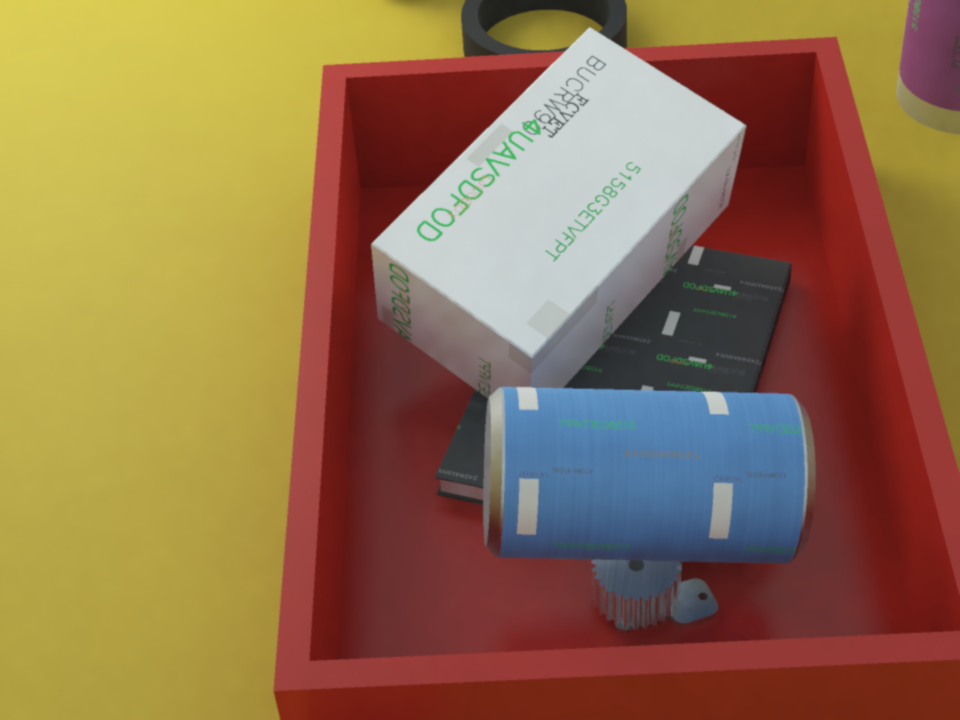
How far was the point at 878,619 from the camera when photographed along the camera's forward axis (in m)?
0.721

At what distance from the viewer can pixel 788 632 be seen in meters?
0.719

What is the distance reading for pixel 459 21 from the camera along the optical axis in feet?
3.441

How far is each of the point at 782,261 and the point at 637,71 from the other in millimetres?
125

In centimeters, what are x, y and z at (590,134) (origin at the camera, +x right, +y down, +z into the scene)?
(4.9, -10.1, 79.0)

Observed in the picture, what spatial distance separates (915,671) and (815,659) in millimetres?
36

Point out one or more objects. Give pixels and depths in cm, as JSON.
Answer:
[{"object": "box", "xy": [556, 220], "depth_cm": 76.7}]

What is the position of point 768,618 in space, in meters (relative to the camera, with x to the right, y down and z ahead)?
(0.118, 0.106, 0.724)

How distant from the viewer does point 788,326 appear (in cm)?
84.5

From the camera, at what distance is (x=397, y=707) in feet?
2.079

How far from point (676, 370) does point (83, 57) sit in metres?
0.440

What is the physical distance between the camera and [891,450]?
0.746 meters

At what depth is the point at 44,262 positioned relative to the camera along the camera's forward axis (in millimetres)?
913

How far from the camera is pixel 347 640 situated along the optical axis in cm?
72.8

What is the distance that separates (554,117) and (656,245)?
74mm

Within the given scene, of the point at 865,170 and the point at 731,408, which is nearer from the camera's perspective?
the point at 731,408

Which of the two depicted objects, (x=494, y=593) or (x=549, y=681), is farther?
(x=494, y=593)

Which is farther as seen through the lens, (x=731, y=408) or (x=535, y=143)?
(x=535, y=143)
